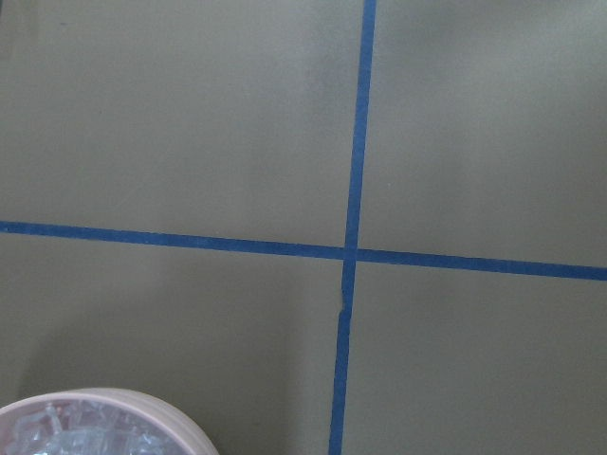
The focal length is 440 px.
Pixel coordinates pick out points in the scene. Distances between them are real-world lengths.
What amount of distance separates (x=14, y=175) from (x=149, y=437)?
24.5cm

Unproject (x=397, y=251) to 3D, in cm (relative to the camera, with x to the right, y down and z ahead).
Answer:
(7.4, 2.0, 34.8)

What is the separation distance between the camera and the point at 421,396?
0.339 metres

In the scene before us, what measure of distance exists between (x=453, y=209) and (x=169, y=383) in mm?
266

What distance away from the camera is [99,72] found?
373 millimetres

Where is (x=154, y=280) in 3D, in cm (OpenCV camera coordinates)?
(-12.3, 4.4, 35.8)

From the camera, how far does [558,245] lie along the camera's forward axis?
1.119ft

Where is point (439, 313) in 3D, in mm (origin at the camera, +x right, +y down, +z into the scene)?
(105, 68, 343)

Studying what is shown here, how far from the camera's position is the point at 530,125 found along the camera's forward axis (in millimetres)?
348

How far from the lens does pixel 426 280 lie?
13.59 inches

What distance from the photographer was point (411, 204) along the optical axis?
350 millimetres

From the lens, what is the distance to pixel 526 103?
34.9cm

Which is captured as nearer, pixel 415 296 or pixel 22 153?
pixel 415 296

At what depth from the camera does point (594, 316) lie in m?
0.336

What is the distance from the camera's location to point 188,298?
1.166ft

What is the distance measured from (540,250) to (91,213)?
0.363m

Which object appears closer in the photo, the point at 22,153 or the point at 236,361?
the point at 236,361

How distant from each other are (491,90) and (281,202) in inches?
7.54

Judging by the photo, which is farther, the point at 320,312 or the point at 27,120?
the point at 27,120

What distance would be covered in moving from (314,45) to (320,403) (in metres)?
0.290

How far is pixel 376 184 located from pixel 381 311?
3.98 inches
